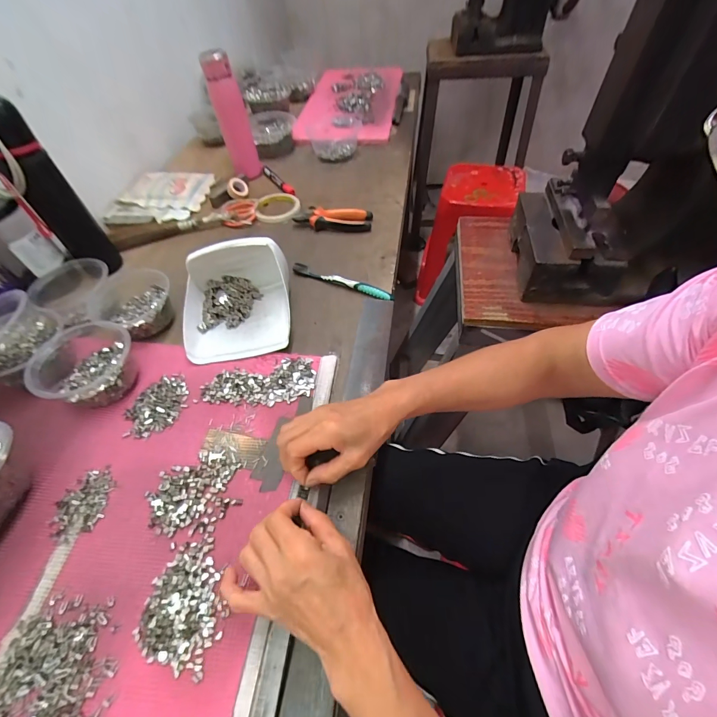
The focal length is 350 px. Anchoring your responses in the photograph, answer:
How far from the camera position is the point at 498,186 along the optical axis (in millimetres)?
1232

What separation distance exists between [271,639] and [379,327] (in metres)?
0.370

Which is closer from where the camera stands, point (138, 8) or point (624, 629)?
point (624, 629)

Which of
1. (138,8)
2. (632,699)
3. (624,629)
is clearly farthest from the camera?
(138,8)

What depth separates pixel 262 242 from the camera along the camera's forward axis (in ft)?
1.675

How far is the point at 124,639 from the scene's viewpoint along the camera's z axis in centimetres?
30.5

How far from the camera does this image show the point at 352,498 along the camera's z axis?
378mm

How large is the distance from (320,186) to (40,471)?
0.783 m

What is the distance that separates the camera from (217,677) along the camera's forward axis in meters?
0.288

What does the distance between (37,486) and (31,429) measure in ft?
0.294

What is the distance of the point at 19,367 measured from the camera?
432 mm

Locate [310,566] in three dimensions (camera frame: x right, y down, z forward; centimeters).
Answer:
(-3.7, 15.9, 26.9)

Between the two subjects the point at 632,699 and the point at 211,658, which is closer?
the point at 632,699

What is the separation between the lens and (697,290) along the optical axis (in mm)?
265

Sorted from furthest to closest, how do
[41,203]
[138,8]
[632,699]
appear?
[138,8] > [41,203] > [632,699]

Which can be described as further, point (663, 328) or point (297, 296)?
point (297, 296)

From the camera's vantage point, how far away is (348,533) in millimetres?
358

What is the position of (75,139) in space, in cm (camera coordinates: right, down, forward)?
(-54.8, -42.6, 69.0)

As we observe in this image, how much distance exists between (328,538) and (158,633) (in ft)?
0.552

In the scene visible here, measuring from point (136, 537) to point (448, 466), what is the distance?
417mm

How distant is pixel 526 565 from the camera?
40.3 centimetres

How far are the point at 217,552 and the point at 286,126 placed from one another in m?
0.960

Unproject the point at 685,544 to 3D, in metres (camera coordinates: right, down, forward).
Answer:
(0.187, 0.106, 0.201)
